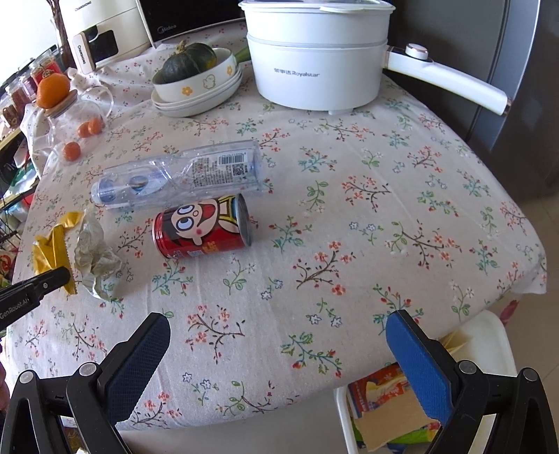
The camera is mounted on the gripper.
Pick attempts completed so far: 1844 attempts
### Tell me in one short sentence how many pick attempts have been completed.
1844 pick attempts have been completed.

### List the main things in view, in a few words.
Can, plastic bottle, crumpled wrapper, bowls, pumpkin, white pot, bin

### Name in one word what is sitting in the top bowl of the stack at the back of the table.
Pumpkin

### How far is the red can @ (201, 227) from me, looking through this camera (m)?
Roughly 0.205 m.

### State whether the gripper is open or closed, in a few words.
The gripper is open.

